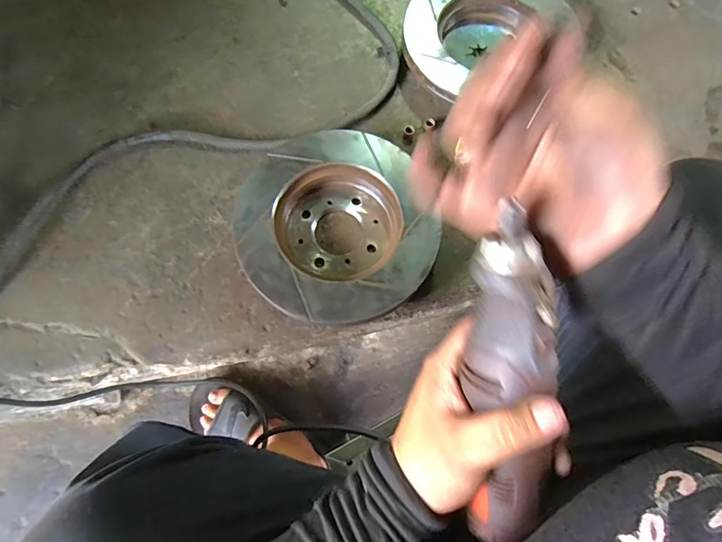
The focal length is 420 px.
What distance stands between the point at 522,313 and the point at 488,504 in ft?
0.411

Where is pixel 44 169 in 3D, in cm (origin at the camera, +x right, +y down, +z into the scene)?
(-43.7, -14.0, 58.5)

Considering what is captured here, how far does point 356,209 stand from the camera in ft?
1.875

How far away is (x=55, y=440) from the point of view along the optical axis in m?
0.689

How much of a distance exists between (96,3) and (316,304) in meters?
0.601

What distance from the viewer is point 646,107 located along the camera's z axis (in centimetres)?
64.8

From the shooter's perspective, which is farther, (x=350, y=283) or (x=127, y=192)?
(x=127, y=192)

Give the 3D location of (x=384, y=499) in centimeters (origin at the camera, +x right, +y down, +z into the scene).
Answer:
(1.3, 12.4, 22.9)

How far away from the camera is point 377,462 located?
242 millimetres

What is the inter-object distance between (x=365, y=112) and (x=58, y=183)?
0.438 metres

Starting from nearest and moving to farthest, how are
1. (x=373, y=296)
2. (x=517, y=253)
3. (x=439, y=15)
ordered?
(x=517, y=253), (x=373, y=296), (x=439, y=15)

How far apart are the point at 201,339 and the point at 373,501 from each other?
0.360m

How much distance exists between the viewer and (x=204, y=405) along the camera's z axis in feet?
2.256

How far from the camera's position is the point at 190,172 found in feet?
1.933

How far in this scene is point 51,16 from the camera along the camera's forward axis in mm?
653

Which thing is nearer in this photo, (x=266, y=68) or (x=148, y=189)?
(x=148, y=189)

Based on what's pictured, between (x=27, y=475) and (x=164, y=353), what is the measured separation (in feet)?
1.289

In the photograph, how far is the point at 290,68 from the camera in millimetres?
645

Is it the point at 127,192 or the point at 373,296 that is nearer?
the point at 373,296

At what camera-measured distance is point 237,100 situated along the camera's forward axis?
2.059 ft

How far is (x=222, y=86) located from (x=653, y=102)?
659 millimetres

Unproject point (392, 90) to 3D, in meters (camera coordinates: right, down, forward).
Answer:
(0.047, -0.272, 0.637)

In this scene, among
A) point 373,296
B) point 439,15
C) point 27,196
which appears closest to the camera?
point 373,296
